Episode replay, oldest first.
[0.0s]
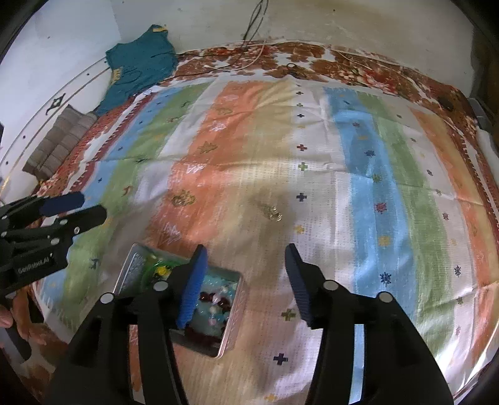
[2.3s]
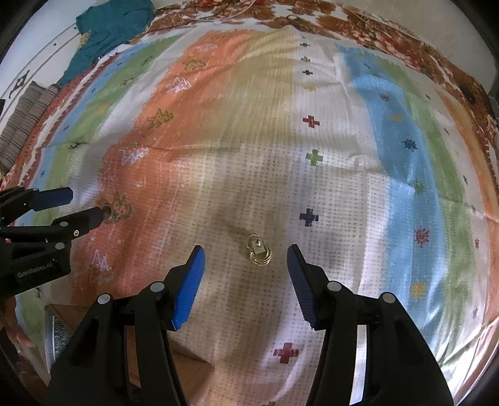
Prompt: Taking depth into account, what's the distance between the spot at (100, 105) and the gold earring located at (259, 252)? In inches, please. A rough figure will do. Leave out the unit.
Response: 15

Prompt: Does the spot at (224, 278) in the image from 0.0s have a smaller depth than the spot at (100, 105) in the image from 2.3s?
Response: Yep.

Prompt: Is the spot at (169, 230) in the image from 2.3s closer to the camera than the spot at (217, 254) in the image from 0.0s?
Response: Yep.

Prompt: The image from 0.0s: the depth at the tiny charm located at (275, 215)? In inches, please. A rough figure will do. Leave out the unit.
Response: 11

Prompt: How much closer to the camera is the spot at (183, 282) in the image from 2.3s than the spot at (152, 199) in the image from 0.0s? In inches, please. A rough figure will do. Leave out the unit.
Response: 9

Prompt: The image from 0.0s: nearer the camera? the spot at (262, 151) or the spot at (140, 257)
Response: spot at (140, 257)

